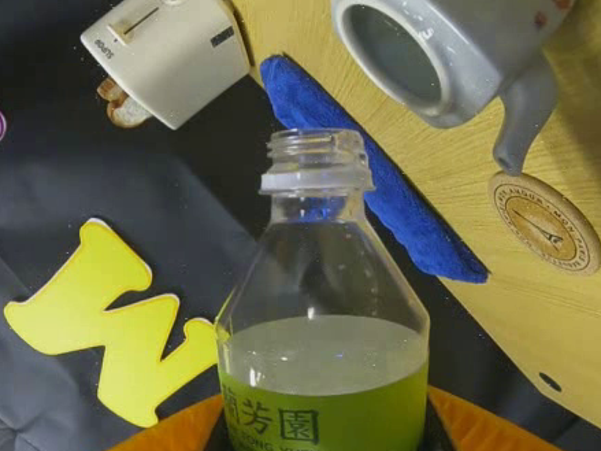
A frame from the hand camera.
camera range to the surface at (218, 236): 0.58 metres
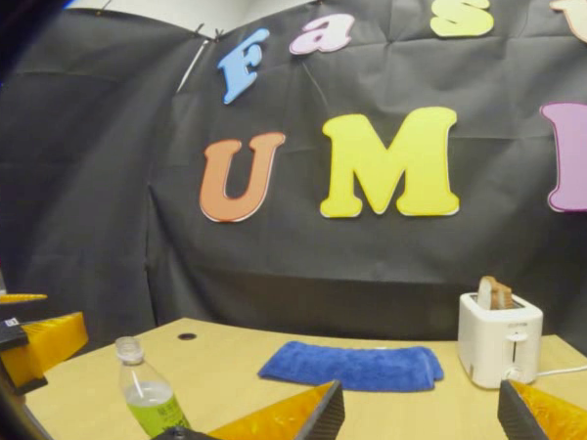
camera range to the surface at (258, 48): 1.09 metres
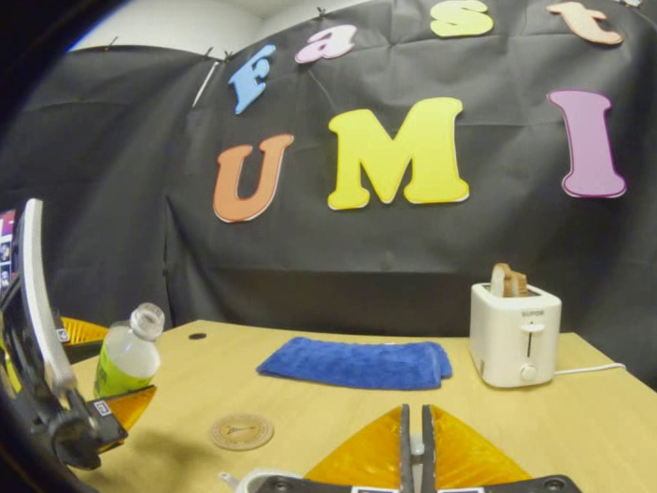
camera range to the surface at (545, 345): 0.34 metres
